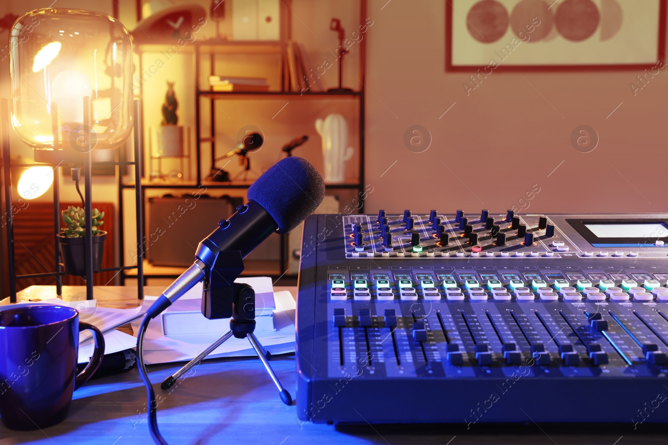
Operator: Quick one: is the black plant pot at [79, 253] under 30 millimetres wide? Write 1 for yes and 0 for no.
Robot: 0
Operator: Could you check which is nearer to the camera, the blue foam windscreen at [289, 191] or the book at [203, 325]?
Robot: The blue foam windscreen.
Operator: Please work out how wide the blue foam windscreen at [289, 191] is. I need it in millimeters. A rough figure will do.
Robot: ~63 millimetres.
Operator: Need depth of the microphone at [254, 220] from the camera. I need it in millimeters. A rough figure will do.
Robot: ~788 millimetres.
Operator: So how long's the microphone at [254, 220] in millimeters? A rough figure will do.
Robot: ~215 millimetres.
